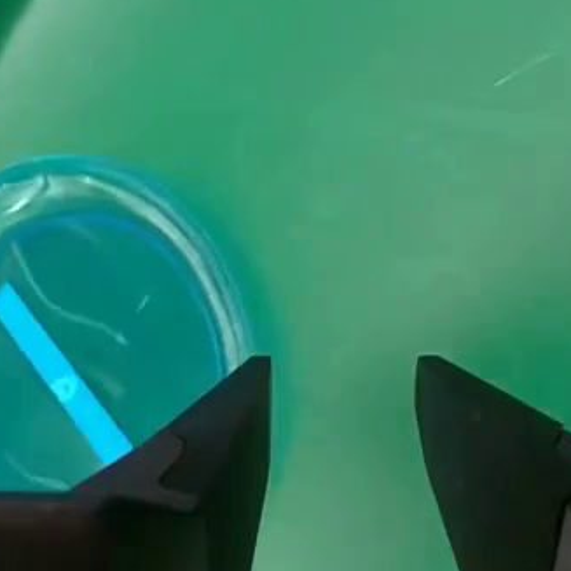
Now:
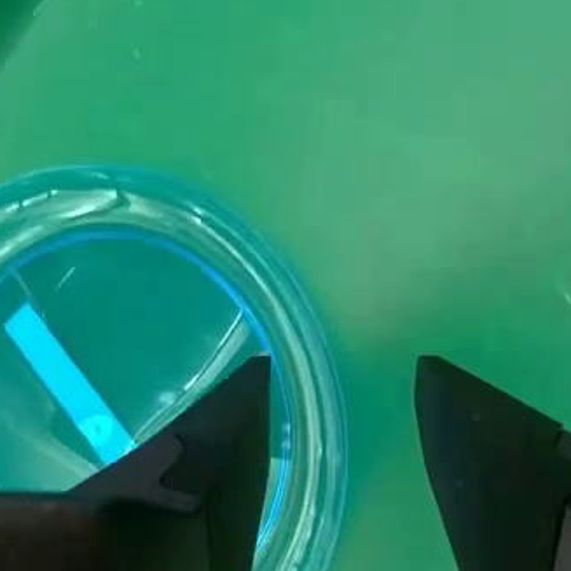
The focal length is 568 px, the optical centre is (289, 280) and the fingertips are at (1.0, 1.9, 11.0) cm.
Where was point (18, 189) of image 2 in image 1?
[1, 178]
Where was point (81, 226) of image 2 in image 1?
[51, 209]
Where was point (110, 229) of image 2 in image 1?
[78, 212]
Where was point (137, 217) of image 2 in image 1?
[101, 201]
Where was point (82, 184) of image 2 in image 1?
[55, 171]
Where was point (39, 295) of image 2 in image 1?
[18, 275]
